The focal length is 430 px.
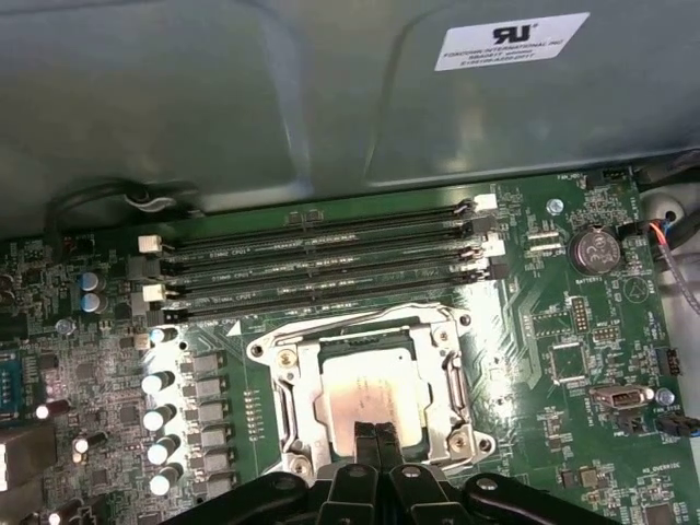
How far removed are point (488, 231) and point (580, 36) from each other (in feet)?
0.314

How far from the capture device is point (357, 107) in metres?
0.119

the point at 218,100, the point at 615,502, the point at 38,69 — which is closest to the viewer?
the point at 38,69

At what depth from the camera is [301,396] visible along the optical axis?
183 millimetres

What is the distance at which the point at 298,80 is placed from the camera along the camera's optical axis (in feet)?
0.336

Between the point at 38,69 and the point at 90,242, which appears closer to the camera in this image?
the point at 38,69

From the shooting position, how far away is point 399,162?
169 millimetres

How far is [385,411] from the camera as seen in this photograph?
18.3 cm

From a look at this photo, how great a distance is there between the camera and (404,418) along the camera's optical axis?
18.3 cm

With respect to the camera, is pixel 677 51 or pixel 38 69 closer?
pixel 38 69

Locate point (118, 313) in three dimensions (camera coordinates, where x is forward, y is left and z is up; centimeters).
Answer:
(18.9, 10.2, -2.0)

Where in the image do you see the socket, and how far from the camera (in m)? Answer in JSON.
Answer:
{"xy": [287, 407], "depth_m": 0.185}

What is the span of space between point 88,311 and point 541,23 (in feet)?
0.621

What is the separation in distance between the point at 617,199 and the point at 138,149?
20.8 centimetres

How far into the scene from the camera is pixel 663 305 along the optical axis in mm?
216

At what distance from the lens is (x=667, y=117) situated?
0.160m

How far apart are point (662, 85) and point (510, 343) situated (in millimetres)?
114

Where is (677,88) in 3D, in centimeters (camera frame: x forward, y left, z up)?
(13.3, -10.2, 5.6)
